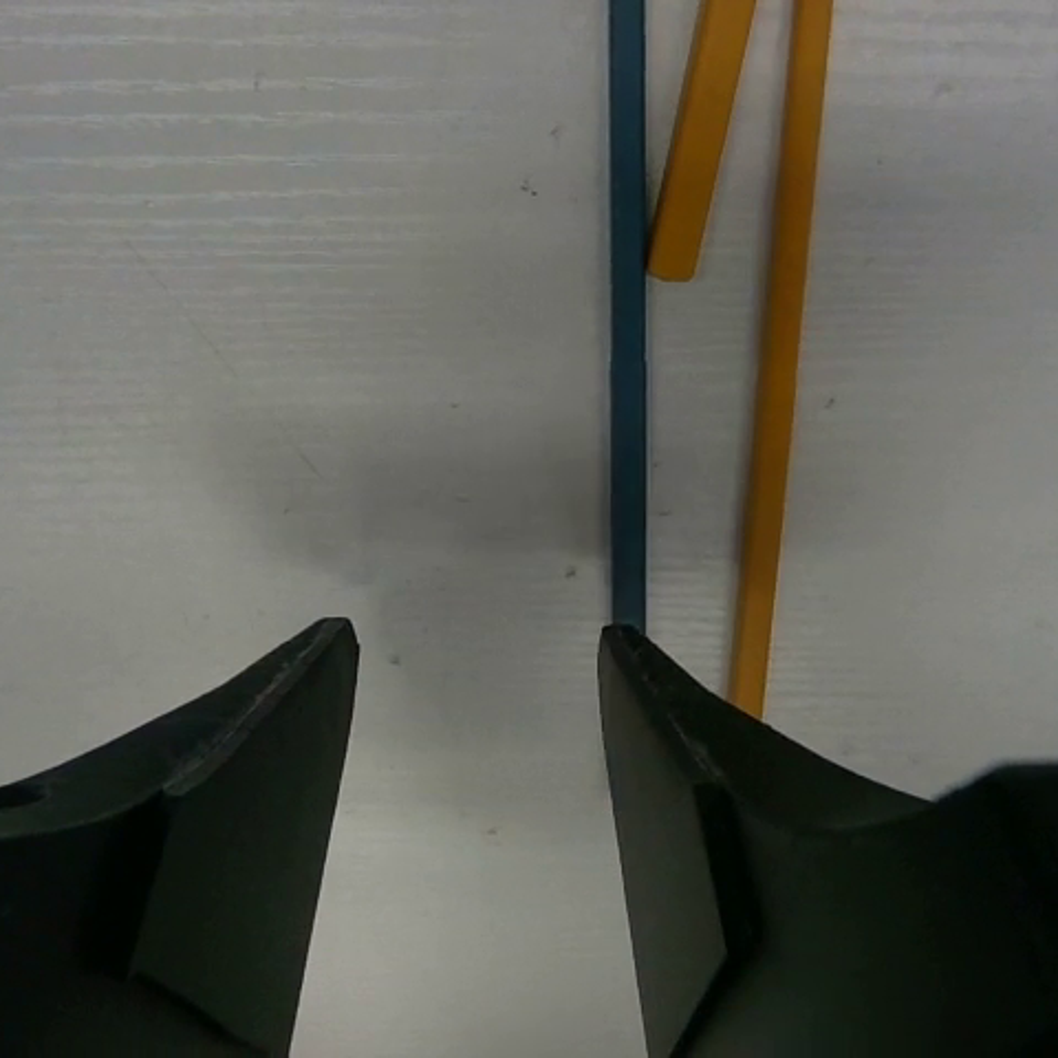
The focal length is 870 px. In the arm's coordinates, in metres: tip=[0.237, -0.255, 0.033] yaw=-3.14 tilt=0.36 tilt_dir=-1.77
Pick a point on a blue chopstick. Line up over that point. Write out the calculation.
Blue chopstick: at (629, 331)
Going straight down, the gripper lands at: (472, 596)
Gap right in the picture ≈ 0.025 m
Gap up in the picture ≈ 0.050 m
Picture right, in the arm's axes = (cos(yaw), sin(yaw)) = (cos(-3.14), sin(-3.14)) = (-1.000, -0.002)
Picture up, in the arm's axes = (-sin(yaw), cos(yaw)) = (0.002, -1.000)
Move = gap right × picture right + gap up × picture up = 0.025 × (-1.000, -0.002) + 0.050 × (0.002, -1.000) = (-0.025, -0.050) m
Goal = tip + move = (0.237, -0.255) + (-0.025, -0.050) = (0.212, -0.305) m
Length of the move = √((-0.025)² + (-0.050)²) = 0.056 m
Lined up before the move (within 0.02 m)? 0.056 ≥ 0.02, so no
